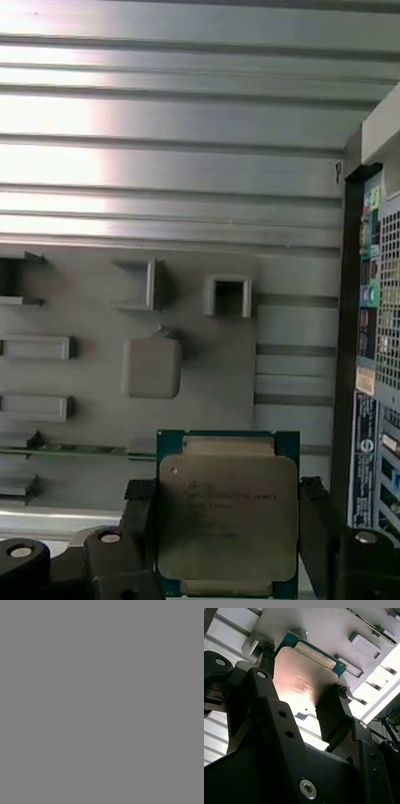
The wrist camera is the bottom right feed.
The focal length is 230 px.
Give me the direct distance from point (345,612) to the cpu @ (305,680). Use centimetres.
25.5 centimetres
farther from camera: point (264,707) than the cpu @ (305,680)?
no
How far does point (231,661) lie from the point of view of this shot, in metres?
0.395 metres
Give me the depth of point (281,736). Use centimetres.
7.5 centimetres
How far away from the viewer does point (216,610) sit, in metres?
0.343 metres
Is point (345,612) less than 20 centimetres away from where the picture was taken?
no
